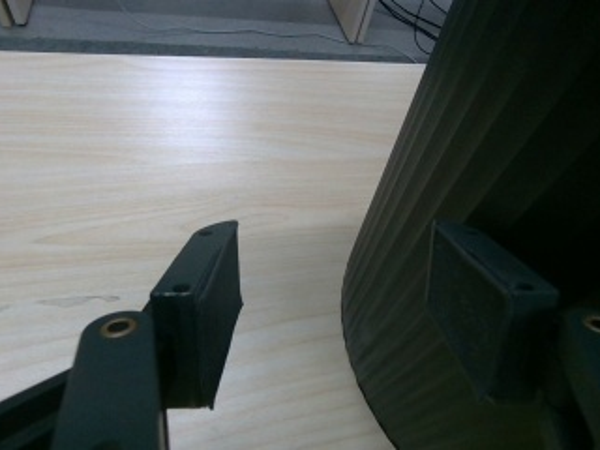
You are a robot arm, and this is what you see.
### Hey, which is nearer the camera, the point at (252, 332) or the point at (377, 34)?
The point at (252, 332).

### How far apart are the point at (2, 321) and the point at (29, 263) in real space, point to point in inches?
1.2 inches.

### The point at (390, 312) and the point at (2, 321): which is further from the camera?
The point at (2, 321).

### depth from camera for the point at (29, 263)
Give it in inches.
8.0 inches.

